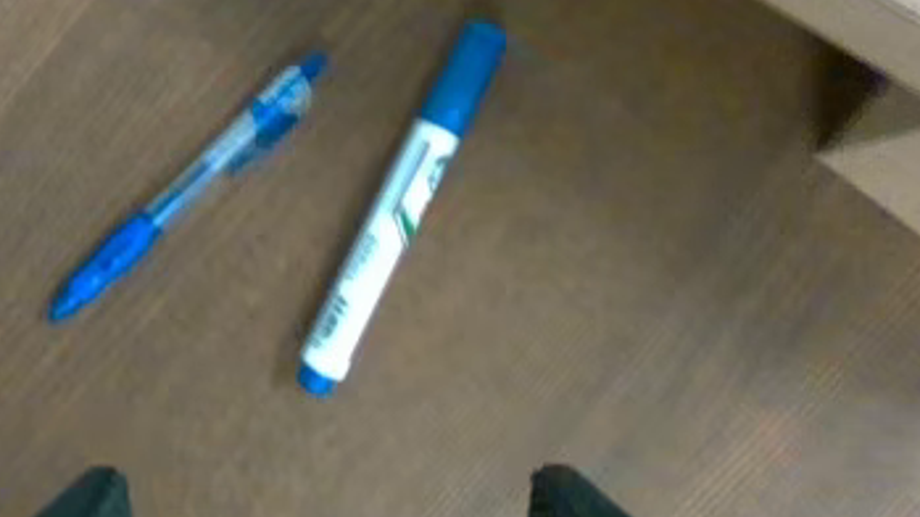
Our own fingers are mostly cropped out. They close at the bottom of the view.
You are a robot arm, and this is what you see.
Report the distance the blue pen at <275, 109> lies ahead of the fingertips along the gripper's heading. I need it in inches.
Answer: That'd be 8.7 in.
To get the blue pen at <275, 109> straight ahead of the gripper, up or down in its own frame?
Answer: Go down.
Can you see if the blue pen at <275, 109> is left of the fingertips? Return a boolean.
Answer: true
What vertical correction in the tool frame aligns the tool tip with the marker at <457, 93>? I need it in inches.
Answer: It's 0.9 in down.
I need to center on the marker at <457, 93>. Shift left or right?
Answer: Right, no doubt.
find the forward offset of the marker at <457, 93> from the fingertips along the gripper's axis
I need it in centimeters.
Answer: I'd say 20.7 cm.
